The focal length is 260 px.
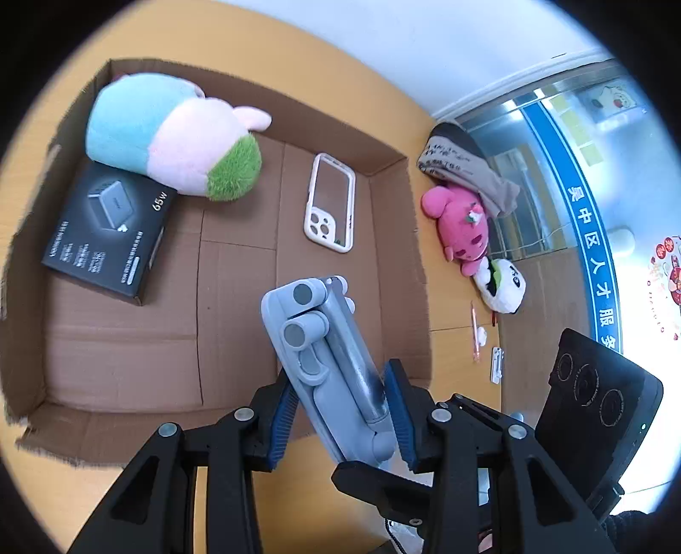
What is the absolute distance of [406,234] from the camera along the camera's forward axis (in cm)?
32.2

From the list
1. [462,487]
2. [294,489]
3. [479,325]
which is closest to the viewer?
[462,487]

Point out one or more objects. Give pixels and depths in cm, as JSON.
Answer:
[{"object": "phone case", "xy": [330, 203], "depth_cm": 31.3}, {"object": "grey folding phone stand", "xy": [328, 354], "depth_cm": 10.6}, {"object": "cardboard box", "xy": [128, 354], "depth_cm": 16.0}]

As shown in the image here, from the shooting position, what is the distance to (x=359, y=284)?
1.049 ft

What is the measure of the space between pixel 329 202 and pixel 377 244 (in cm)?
8.8

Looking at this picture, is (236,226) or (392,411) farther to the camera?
(236,226)

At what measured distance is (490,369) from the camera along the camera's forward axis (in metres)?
0.53

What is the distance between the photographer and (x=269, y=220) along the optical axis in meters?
0.26

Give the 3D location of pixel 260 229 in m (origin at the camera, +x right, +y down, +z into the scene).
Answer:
(-0.081, -0.060, 0.253)

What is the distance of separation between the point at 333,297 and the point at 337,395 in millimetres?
41

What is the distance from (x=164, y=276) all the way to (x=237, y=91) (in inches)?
7.93

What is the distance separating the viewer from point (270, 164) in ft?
0.89

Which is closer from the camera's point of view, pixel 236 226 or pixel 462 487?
pixel 462 487

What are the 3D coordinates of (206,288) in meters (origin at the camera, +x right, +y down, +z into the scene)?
(-0.119, 0.000, 0.213)

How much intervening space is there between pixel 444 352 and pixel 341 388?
1.185ft

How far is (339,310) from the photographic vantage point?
10.7 cm

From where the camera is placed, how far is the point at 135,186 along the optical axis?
15.1cm

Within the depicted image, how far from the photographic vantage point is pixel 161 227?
167 mm
